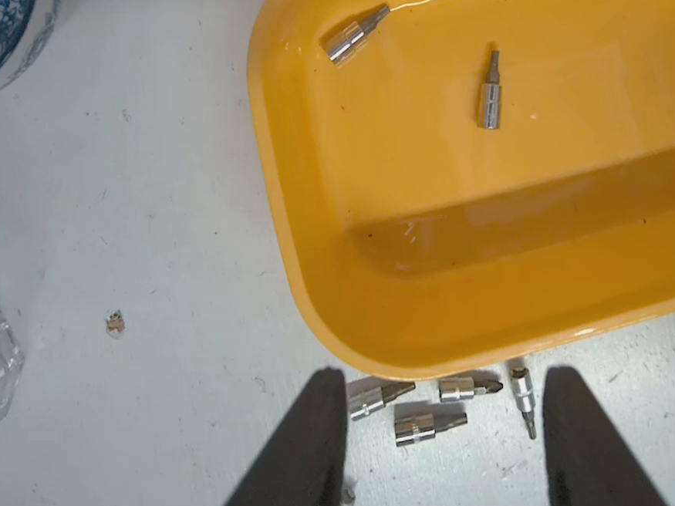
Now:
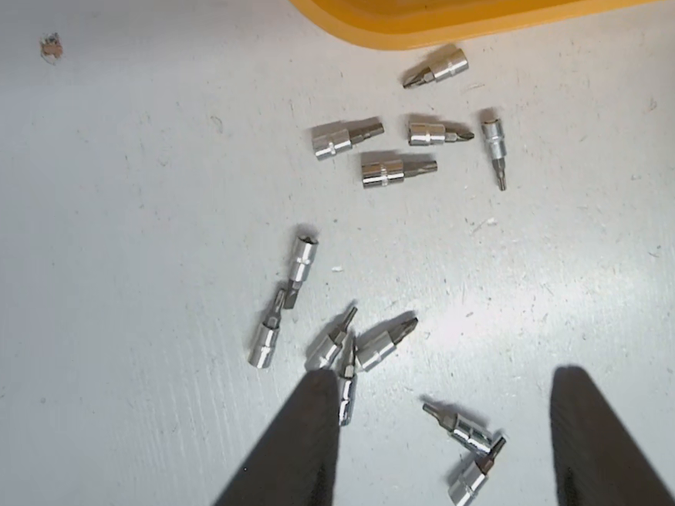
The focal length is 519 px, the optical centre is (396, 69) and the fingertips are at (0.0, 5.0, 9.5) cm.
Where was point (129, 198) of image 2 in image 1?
[182, 457]
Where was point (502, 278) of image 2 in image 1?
out of view
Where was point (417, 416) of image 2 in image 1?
out of view
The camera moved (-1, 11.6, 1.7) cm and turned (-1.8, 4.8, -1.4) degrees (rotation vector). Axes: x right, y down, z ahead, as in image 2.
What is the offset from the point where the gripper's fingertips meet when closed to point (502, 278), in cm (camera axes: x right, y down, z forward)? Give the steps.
In image 1: out of view, so can't triangulate
Estimated depth ≈ 27.0 cm
Right of the camera ≈ 5.5 cm
Down from the camera ≈ 10.1 cm
Offset = (right, down, depth) − fingertips = (5.5, 10.1, 27.0) − (0.0, 5.0, 9.5) = (5.5, 5.1, 17.5) cm
Between the fingers? no
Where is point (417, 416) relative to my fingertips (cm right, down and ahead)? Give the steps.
In image 1: out of view, so can't triangulate
Estimated depth ≈ 26.3 cm
Right of the camera ≈ 1.0 cm
Down from the camera ≈ 16.5 cm
Offset = (right, down, depth) − fingertips = (1.0, 16.5, 26.3) − (0.0, 5.0, 9.5) = (1.0, 11.5, 16.8) cm
Between the fingers? no
